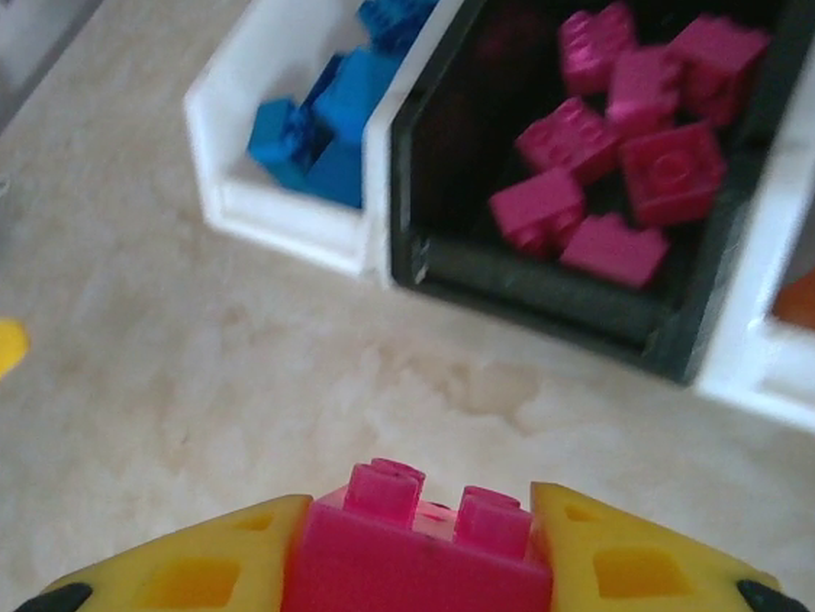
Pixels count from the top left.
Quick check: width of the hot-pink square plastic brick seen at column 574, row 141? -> about 0.034 metres
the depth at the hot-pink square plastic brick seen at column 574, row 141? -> about 0.243 metres
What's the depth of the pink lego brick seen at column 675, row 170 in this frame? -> about 0.220 metres
